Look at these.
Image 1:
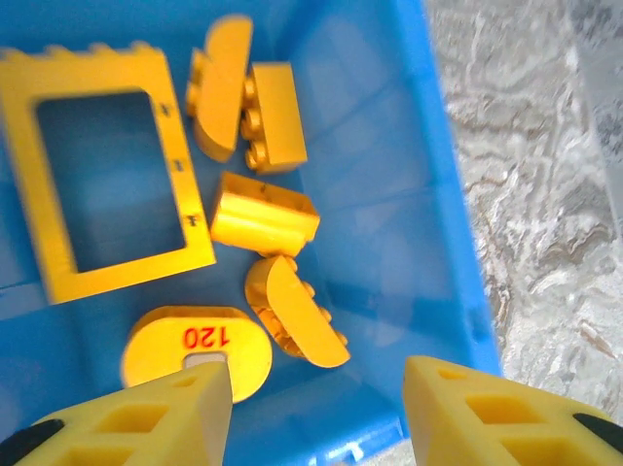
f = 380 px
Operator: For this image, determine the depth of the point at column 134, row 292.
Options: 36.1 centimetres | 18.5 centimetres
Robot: 18.5 centimetres
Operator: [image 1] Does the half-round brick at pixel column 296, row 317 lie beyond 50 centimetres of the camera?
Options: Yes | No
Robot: No
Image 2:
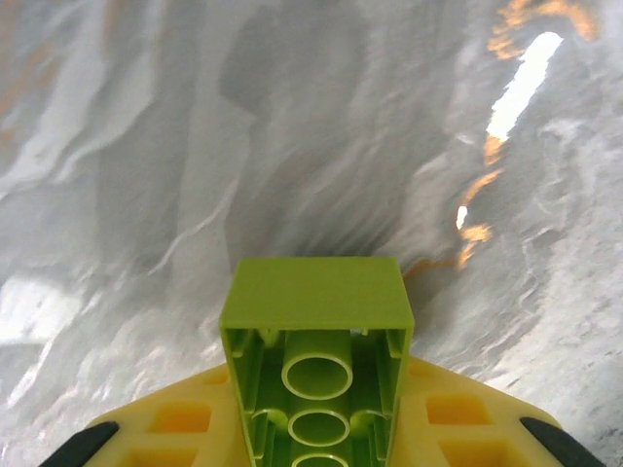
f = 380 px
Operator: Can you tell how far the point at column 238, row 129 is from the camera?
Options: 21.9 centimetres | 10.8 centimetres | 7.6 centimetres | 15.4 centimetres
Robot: 7.6 centimetres
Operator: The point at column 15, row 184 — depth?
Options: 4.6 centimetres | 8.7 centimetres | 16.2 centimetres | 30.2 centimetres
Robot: 8.7 centimetres
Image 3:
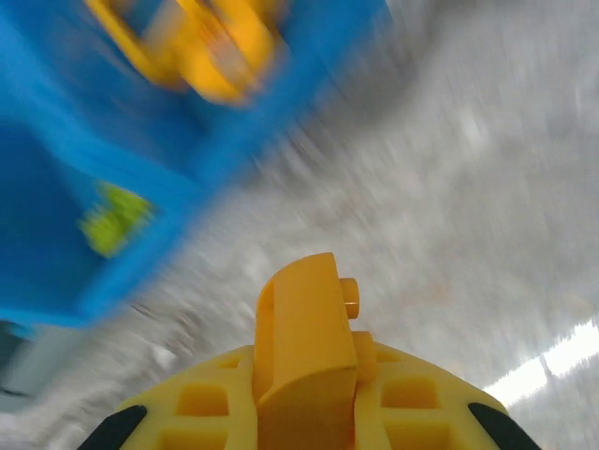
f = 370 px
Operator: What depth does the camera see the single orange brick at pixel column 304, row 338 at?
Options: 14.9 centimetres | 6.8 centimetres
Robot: 6.8 centimetres
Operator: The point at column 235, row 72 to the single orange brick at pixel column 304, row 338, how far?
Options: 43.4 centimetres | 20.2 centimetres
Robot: 20.2 centimetres
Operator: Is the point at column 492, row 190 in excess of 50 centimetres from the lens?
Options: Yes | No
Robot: No
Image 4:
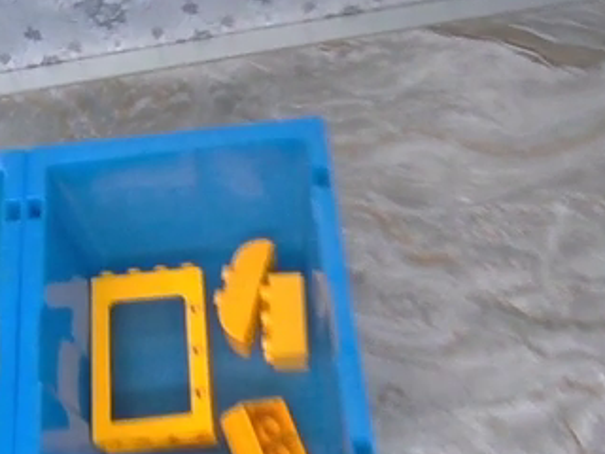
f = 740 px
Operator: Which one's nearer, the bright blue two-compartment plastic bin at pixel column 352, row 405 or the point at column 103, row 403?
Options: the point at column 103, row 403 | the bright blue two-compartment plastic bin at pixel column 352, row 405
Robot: the bright blue two-compartment plastic bin at pixel column 352, row 405
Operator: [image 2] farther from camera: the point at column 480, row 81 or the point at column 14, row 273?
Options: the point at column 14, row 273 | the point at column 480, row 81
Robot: the point at column 14, row 273
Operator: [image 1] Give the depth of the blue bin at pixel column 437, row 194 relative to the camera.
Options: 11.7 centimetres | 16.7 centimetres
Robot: 11.7 centimetres
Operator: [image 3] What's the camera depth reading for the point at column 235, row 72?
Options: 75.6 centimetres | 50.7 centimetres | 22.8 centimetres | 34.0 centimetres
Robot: 22.8 centimetres
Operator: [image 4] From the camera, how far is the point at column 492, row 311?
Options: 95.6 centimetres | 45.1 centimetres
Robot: 45.1 centimetres
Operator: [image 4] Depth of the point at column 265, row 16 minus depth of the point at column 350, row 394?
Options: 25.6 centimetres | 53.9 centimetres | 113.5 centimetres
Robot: 25.6 centimetres
